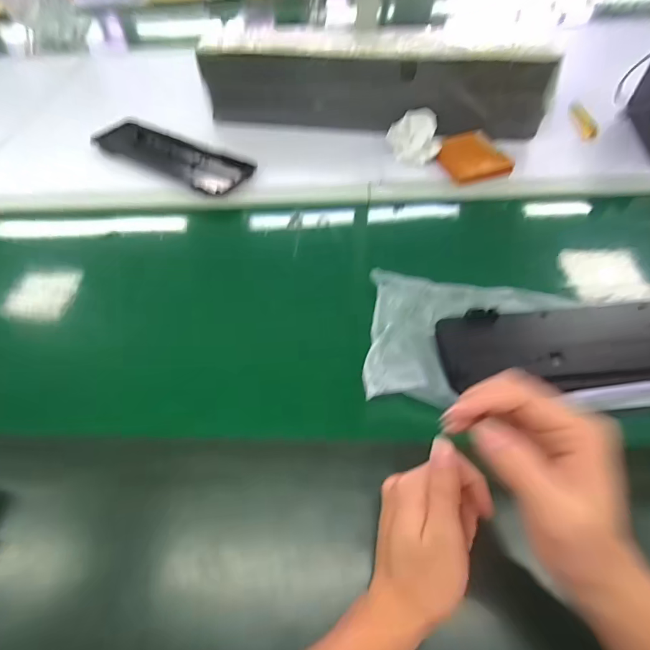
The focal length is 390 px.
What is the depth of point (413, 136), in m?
0.630
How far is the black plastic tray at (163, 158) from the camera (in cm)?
73.3
